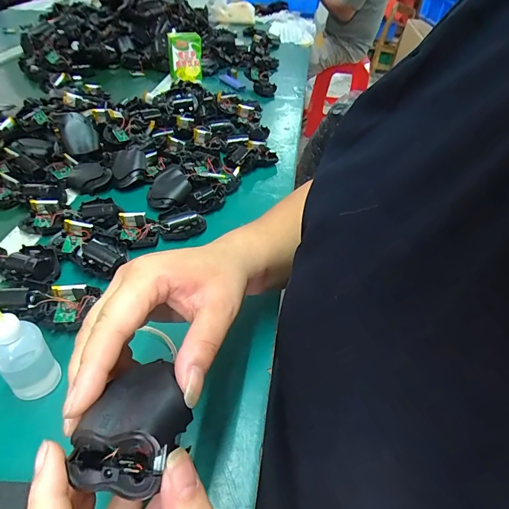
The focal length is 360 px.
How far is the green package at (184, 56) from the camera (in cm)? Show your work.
Edges: (184, 32), (184, 81)
Real size ~ 10.8 cm
Size in pixels = 81 - 32 = 49 px
Distance from the camera = focal length * real size / size in pixels = 360 * 10.8 / 49 = 79.3 cm
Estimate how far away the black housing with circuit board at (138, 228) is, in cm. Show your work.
Edges: (120, 234), (158, 234)
Real size ~ 4.8 cm
Size in pixels = 158 - 120 = 38 px
Distance from the camera = focal length * real size / size in pixels = 360 * 4.8 / 38 = 45.5 cm
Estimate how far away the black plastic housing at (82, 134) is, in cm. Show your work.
Edges: (74, 112), (74, 156)
Real size ~ 6.8 cm
Size in pixels = 156 - 112 = 44 px
Distance from the camera = focal length * real size / size in pixels = 360 * 6.8 / 44 = 55.6 cm
